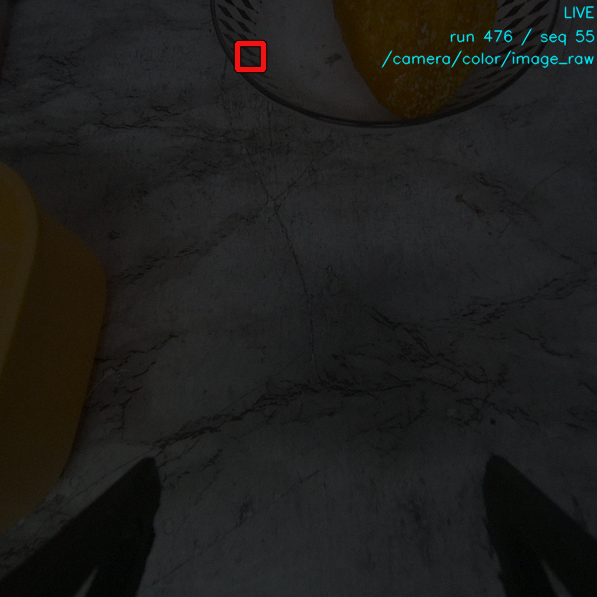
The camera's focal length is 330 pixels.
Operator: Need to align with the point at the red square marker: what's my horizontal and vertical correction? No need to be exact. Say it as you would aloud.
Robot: left: five centimetres, up: twelve centimetres
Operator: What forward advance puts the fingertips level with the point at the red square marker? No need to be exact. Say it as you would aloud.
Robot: nineteen centimetres
